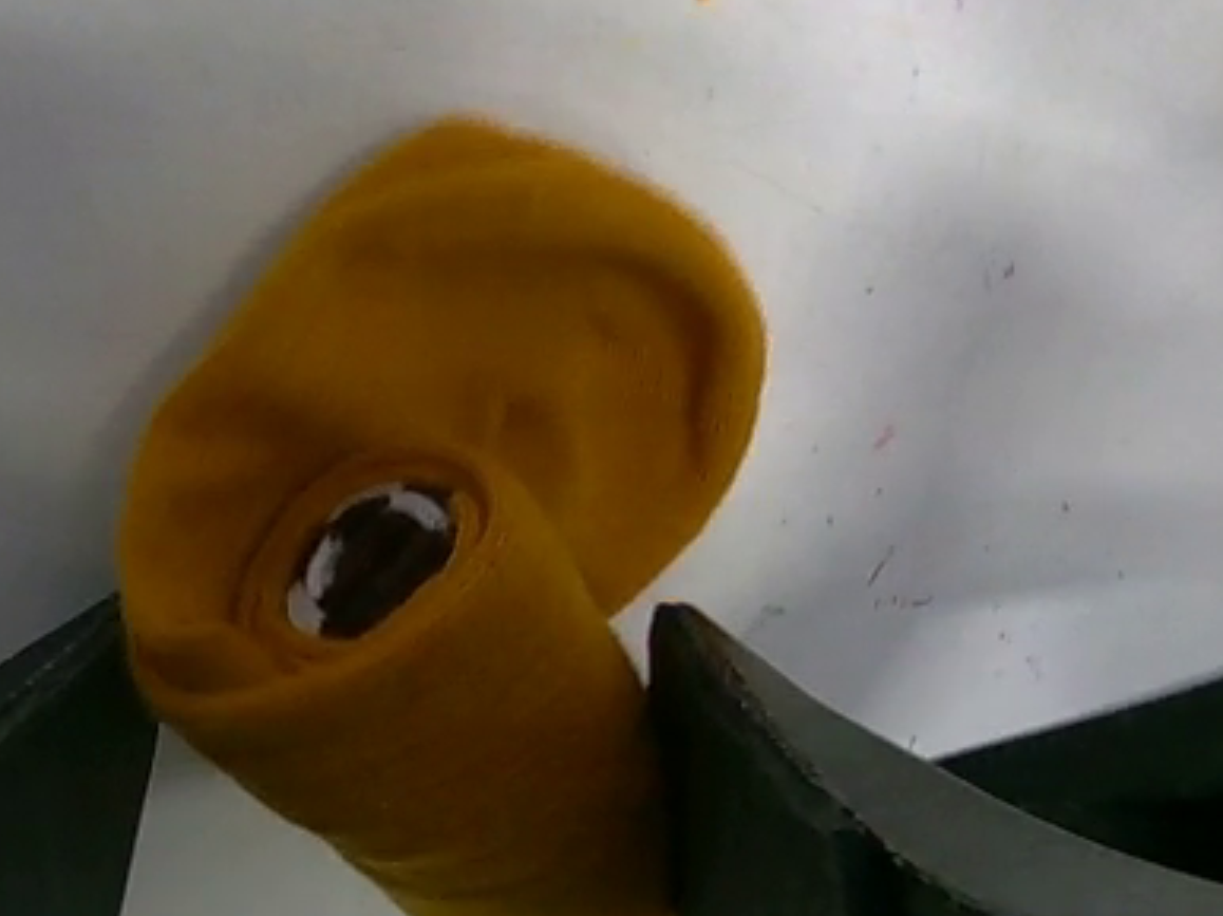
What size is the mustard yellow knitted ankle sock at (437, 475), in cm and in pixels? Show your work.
Actual size ≈ 9.2 cm
Endpoints: (378, 884), (488, 125)
Size in the image = sqrt((488 - 378)^2 + (884 - 125)^2) = 767 px
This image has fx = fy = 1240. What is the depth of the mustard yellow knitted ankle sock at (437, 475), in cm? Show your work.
Distance = focal length * actual size / size in the image = 1240 * 9.2 / 767 = 14.9 cm
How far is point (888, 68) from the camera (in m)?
0.199
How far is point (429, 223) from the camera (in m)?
0.147
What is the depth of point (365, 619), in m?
0.143
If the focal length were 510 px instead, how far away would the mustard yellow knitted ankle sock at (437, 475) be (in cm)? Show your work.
Distance = focal length * actual size / size in the image = 510 * 9.2 / 767 = 6.1 cm
